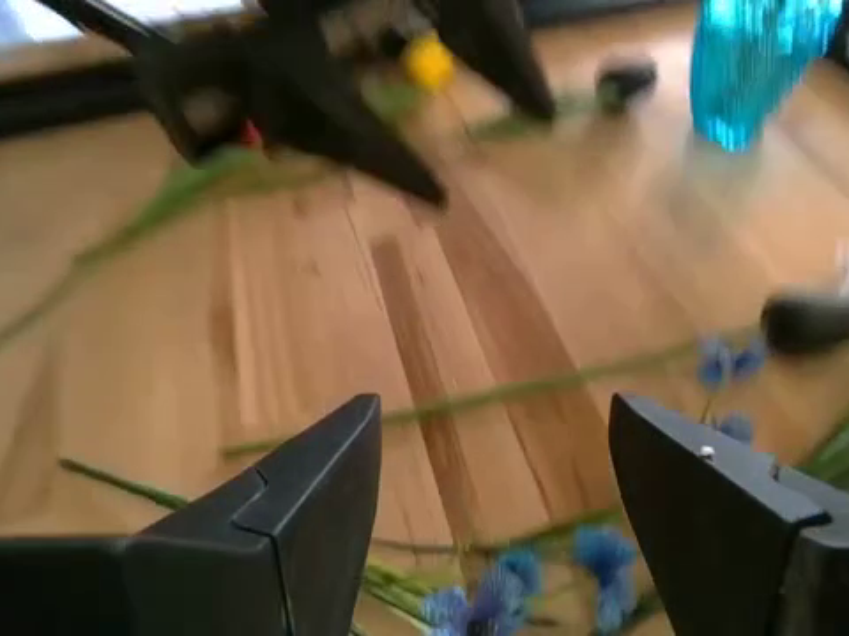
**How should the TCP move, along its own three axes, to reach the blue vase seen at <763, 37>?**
18.3 centimetres to the right; 9.6 centimetres up; 30.0 centimetres forward

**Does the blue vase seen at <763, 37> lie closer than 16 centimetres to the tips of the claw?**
No

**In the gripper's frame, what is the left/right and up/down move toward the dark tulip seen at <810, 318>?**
16.8 centimetres to the right; 4.3 centimetres down

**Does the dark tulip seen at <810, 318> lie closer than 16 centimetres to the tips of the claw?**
No

